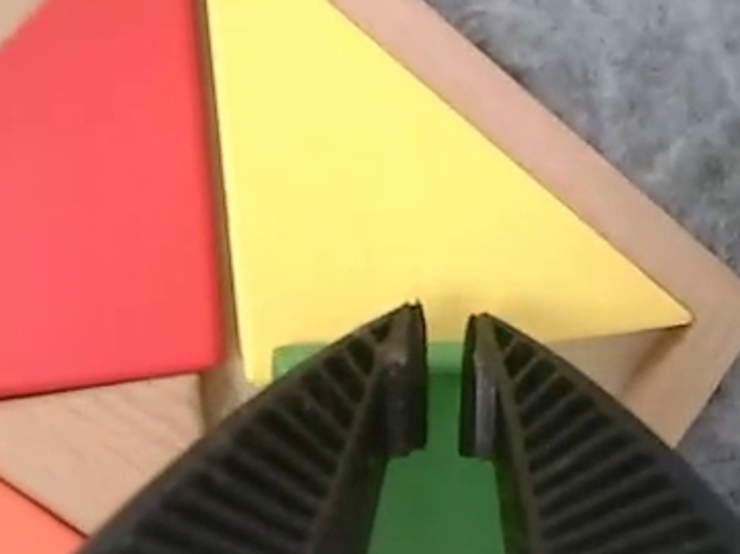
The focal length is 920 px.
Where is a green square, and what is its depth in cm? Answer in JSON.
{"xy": [438, 538], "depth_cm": 12.6}
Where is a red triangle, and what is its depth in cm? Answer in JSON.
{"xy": [29, 252], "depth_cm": 12.0}
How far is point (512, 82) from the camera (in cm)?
14.0
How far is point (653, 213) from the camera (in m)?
0.14
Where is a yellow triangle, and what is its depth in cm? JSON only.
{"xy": [375, 201], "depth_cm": 13.3}
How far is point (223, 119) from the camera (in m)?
0.13
